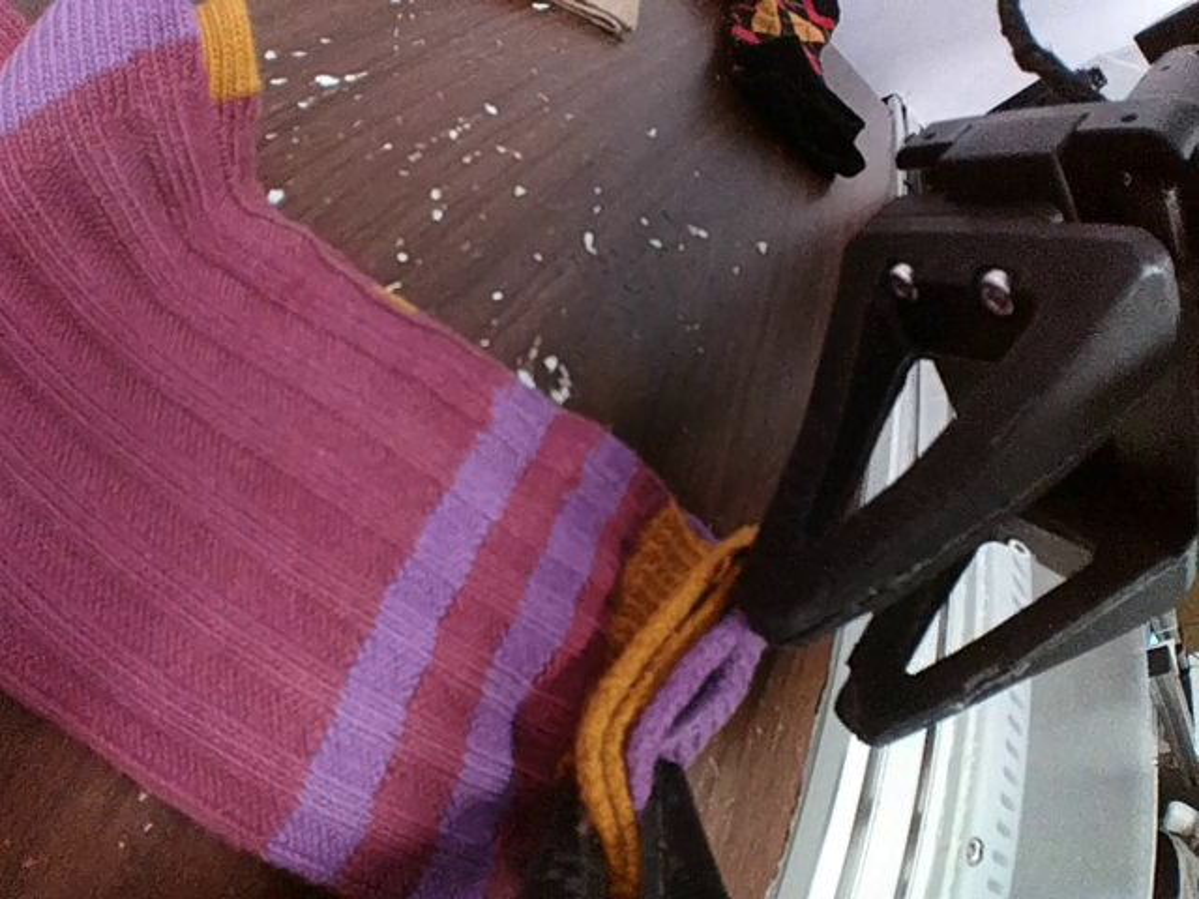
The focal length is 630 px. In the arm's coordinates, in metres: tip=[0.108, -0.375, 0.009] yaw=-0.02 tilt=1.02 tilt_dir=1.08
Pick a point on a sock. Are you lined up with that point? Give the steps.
Sock: pixel (780, 57)
Spot straight below the gripper: (622, 788)
Offset right in the picture ≈ 0.075 m
Offset up in the picture ≈ 0.269 m
Picture right, in the arm's axes = (cos(yaw), sin(yaw)) = (cos(-0.02), sin(-0.02)) = (1.000, -0.020)
Picture up, in the arm's axes = (-sin(yaw), cos(yaw)) = (0.020, 1.000)
Move = offset right × picture right + offset up × picture up = 0.075 × (1.000, -0.020) + 0.269 × (0.020, 1.000) = (0.080, 0.268) m
Goal = tip + move = (0.108, -0.375) + (0.080, 0.268) = (0.188, -0.107) m
Distance to move = √(0.080² + 0.268²) = 0.280 m
Lined up (within 0.02 m)? 0.280 ≥ 0.02, so no
